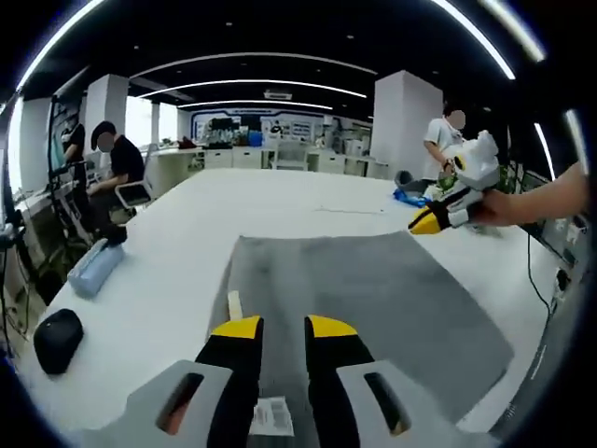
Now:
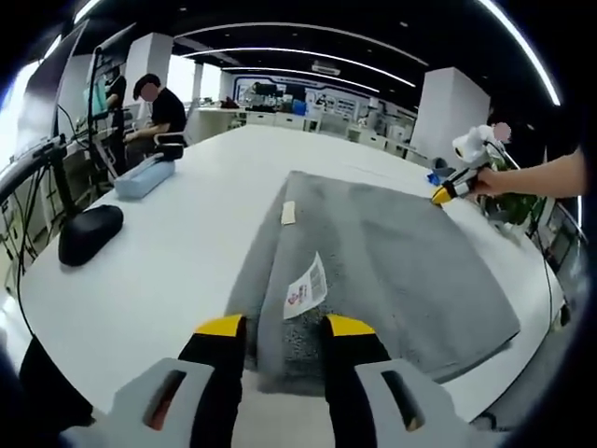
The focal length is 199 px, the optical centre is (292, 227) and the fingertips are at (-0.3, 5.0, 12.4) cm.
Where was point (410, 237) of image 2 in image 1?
[377, 291]
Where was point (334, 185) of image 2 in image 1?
[284, 249]
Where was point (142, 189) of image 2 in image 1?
[93, 284]
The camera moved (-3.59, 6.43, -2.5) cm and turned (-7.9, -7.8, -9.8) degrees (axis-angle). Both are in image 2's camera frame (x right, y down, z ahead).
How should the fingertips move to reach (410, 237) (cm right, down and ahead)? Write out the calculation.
Match in image 1: (377, 291)
Lens distortion: too large to triangulate
Depth by eye ≈ 22.3 cm
Right of the camera ≈ 15.3 cm
Down from the camera ≈ 1.3 cm
Offset = (right, down, depth) − fingertips = (15.3, 1.3, 22.3) − (-0.3, 5.0, 12.4) = (15.6, -3.7, 9.9) cm
Between the fingers? no
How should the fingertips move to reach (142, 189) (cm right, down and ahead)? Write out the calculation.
Match in image 1: (93, 284)
Lens distortion: too large to triangulate
Depth by eye ≈ 22.4 cm
Right of the camera ≈ -21.9 cm
Down from the camera ≈ -5.6 cm
Offset = (right, down, depth) − fingertips = (-21.9, -5.6, 22.4) − (-0.3, 5.0, 12.4) = (-21.6, -10.6, 10.0) cm
Between the fingers? no
